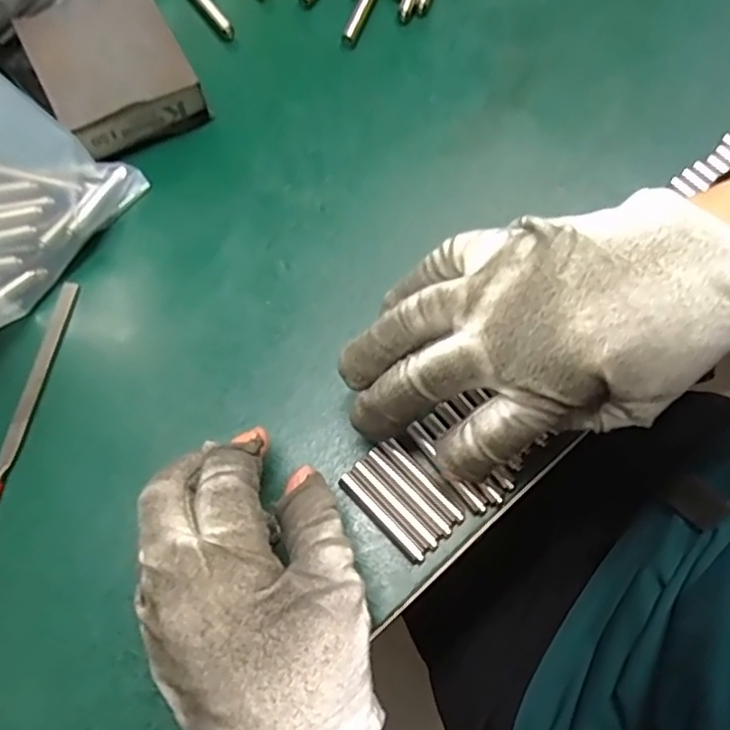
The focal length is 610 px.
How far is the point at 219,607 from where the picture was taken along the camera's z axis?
18.9cm

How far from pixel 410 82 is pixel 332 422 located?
196 mm

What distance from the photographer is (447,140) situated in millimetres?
331

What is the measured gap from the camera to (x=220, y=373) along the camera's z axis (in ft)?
0.938

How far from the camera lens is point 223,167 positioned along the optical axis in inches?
13.16

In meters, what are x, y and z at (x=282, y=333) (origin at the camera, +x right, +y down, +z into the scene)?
(-0.038, -0.014, 0.292)

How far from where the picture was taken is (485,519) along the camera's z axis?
0.250 m

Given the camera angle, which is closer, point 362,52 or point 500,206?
point 500,206

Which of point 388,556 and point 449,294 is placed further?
point 388,556

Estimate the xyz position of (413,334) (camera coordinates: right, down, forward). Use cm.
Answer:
(1.8, -1.0, 22.2)

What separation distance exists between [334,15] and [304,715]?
361 mm

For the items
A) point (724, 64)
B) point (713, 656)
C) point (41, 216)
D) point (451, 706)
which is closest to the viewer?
point (713, 656)

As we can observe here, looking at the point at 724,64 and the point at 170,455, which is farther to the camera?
the point at 724,64

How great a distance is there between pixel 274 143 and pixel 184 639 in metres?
0.250

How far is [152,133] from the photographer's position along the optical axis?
1.103 feet

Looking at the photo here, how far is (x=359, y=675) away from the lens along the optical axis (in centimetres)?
19.9

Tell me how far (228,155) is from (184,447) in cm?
16.0

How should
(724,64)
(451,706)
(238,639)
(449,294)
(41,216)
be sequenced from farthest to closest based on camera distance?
(451,706)
(724,64)
(41,216)
(449,294)
(238,639)

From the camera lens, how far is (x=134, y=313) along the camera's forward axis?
1.006ft

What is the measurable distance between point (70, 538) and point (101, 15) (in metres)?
0.265

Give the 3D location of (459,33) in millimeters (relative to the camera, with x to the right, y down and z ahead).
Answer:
(54, -185, 358)

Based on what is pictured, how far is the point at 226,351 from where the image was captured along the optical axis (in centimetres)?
29.1

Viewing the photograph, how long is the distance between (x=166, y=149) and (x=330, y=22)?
0.121 m
